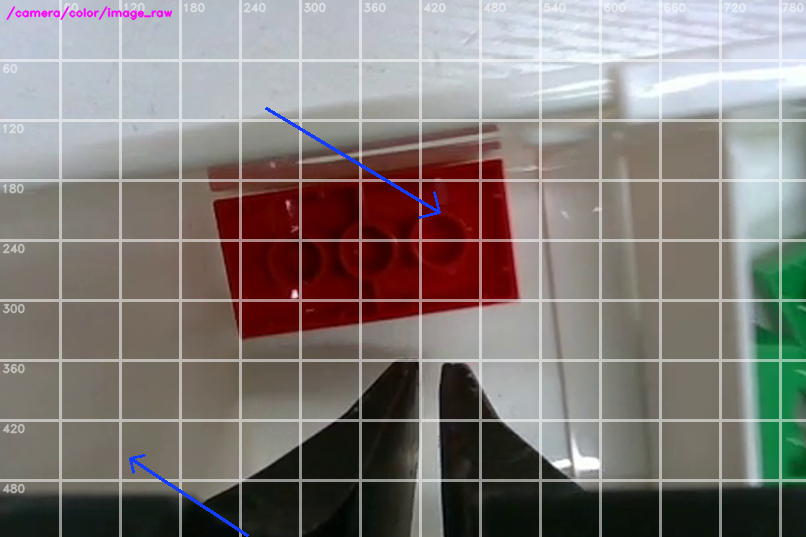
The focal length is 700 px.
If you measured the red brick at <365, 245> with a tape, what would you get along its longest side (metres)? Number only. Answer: 0.061
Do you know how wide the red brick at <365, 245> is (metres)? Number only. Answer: 0.030
